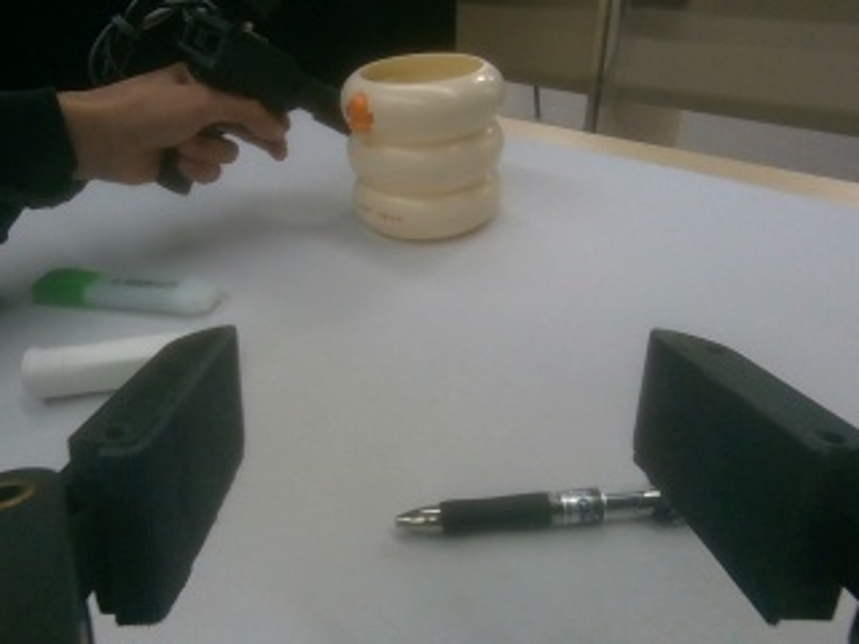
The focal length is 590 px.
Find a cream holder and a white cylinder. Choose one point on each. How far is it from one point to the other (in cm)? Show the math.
Cream holder: pixel (425, 146), depth ≈ 35.2 cm
White cylinder: pixel (92, 366), depth ≈ 27.6 cm
Offset across the image ≈ 20.7 cm
Depth offset = 35.2 − 27.6 = 7.6 cm
Distance = √(offset across the image² + depth offset²) = √(20.7² + 7.6²) = 22.1 cm
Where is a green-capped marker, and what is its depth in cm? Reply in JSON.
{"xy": [127, 291], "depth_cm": 34.5}
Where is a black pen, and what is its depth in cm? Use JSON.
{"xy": [538, 511], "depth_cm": 20.4}
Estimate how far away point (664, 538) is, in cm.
20.2
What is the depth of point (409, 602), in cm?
19.1
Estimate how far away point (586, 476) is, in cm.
22.6
